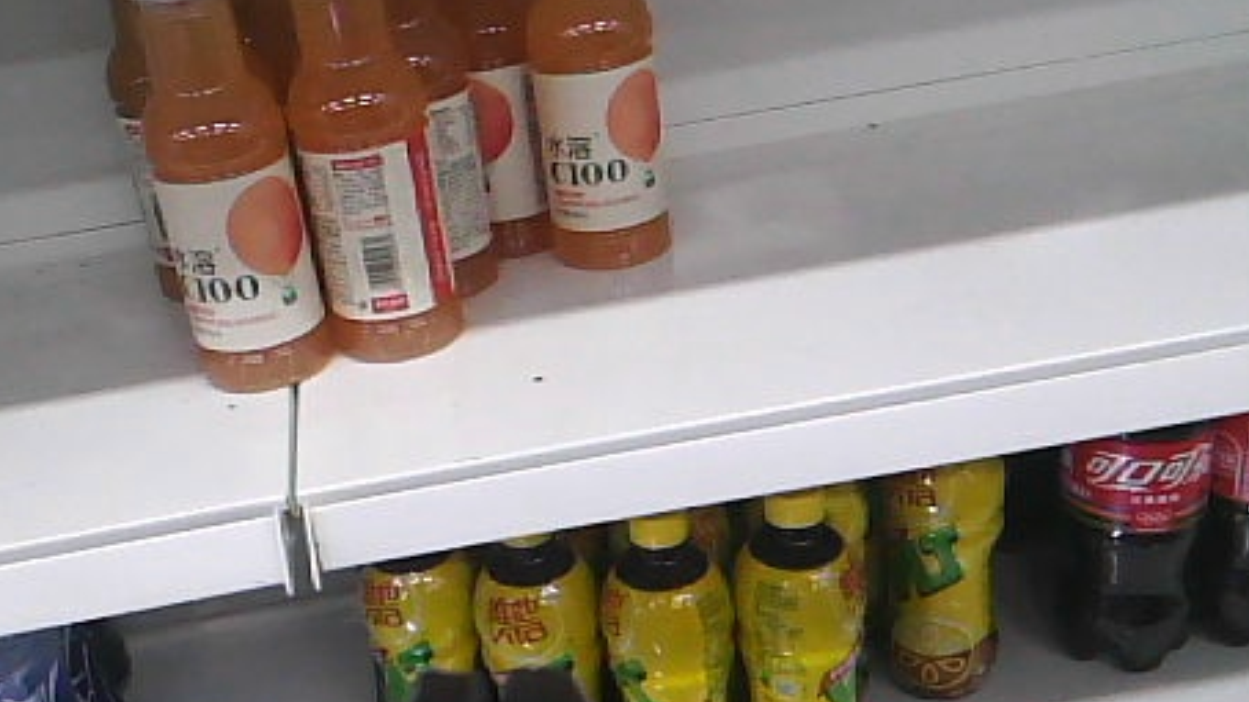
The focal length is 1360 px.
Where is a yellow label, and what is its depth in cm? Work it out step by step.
Position in the image: (422, 609)
Edges: (373, 648), (473, 631)
Apparent size = sqrt((473 - 373)^2 + (648 - 631)^2) = 101 px
Real size ≈ 5.6 cm
Depth = focal length * real size / apparent size = 1360 * 5.6 / 101 = 75.4 cm
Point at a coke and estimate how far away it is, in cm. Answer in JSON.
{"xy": [1137, 485], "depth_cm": 75.6}
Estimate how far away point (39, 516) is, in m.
0.57
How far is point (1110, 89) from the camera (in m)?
0.84
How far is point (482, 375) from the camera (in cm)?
62.7
